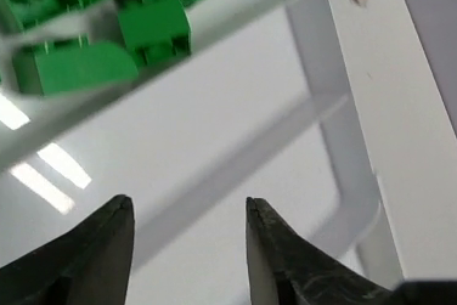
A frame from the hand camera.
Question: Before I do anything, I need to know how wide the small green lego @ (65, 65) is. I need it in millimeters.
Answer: 21mm.

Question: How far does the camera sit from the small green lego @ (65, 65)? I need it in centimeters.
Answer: 20.5cm.

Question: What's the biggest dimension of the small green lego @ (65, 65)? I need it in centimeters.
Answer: 5.1cm.

